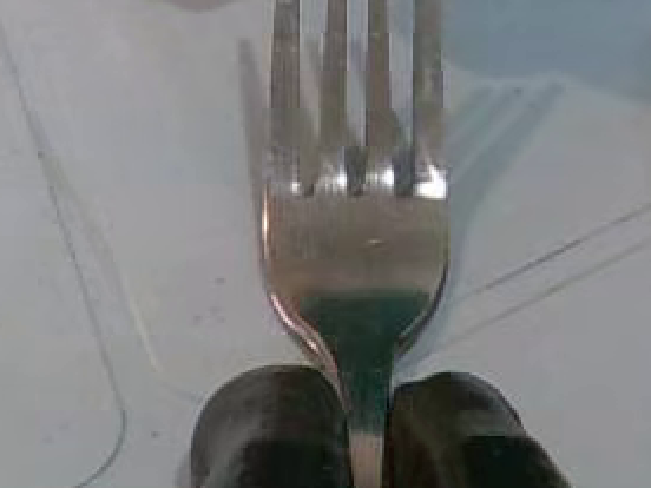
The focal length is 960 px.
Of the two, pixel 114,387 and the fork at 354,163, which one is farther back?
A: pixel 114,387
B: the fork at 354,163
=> B: the fork at 354,163
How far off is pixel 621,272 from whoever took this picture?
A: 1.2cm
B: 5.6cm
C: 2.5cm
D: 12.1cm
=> D: 12.1cm
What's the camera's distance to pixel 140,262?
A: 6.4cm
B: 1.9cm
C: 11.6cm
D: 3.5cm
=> C: 11.6cm
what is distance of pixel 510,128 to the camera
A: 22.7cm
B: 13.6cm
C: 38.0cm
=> B: 13.6cm
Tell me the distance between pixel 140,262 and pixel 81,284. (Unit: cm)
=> 0.8cm.
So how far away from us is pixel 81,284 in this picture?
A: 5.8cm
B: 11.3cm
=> B: 11.3cm
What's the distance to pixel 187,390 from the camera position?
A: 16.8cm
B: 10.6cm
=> B: 10.6cm
